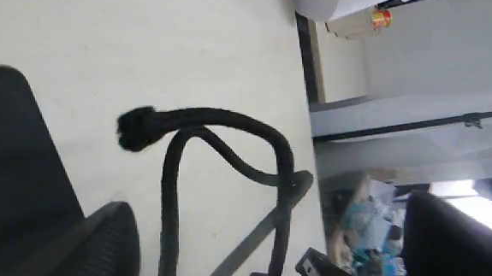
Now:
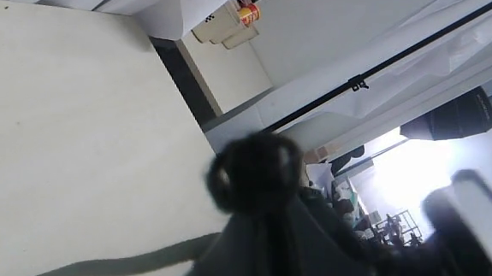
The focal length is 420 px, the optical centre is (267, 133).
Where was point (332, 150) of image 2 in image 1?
[402, 176]
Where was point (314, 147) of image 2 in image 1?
[385, 166]
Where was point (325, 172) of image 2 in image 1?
[387, 193]
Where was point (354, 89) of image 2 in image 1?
[466, 124]
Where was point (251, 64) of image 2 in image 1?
[357, 66]
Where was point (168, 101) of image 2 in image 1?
[293, 74]
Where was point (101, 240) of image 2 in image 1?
[227, 170]
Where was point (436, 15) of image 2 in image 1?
out of view
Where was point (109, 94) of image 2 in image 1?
[259, 52]
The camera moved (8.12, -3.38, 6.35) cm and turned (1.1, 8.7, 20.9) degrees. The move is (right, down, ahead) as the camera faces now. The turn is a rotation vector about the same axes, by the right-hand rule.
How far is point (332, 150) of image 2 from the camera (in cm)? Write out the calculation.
Same point in image 1: (402, 176)
Lens distortion: small
With the camera's turn undone = (402, 176) rotated by (-1.1, -8.7, -20.9) degrees = (343, 144)
Shift in x = 343 - 332 = 11 px
Pixels from centre = 343 - 267 = 76 px
Depth = (focal length * move right - pixels from centre * move ahead) / shift = (420 * 8.12 - 76 * 6.35) / 11 = (3410.4 - 482.6) / 11 = 2927.8 / 11 = 266.2 cm
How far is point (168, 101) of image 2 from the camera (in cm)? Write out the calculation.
Same point in image 1: (293, 74)
Lens distortion: small
With the camera's turn undone = (293, 74) rotated by (-1.1, -8.7, -20.9) degrees = (209, 88)
Shift in x = 209 - 168 = 41 px
Pixels from centre = 209 - 267 = -58 px
Depth = (focal length * move right - pixels from centre * move ahead) / shift = (420 * 8.12 - (-58) * 6.35) / 41 = (3410.4 - (-368.3)) / 41 = 3778.7 / 41 = 92.2 cm
